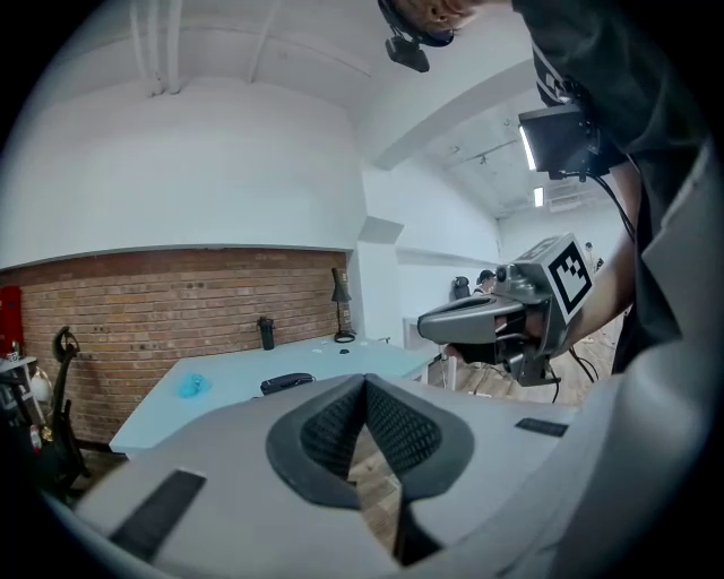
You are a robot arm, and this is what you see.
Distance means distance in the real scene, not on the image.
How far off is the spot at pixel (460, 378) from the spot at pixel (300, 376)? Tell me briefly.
The distance is about 71.5 inches.
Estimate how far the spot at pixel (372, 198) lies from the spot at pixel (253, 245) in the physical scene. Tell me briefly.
Somewhere around 34.9 inches.
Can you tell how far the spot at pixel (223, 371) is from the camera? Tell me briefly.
25.1 inches, roughly.
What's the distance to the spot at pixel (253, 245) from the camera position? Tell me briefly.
The camera is 36.7 inches from the spot at pixel (253, 245).
